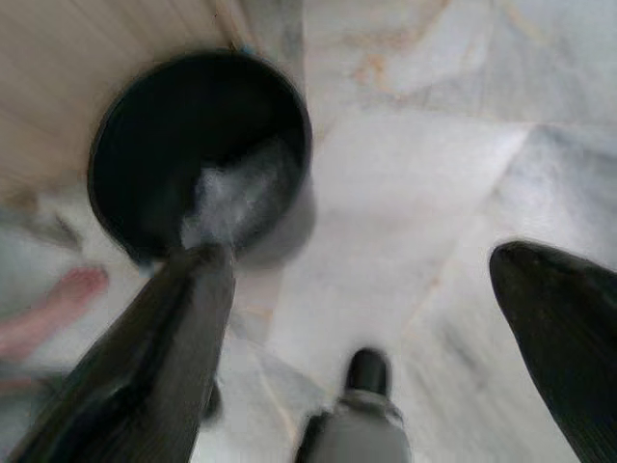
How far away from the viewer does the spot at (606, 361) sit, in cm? 6.2cm
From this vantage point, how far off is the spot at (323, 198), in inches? 27.8in
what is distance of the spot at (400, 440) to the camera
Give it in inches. 10.7in
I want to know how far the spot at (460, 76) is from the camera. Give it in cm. 70.8cm
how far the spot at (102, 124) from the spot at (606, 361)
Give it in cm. 54.5cm
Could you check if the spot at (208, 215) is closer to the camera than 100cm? yes
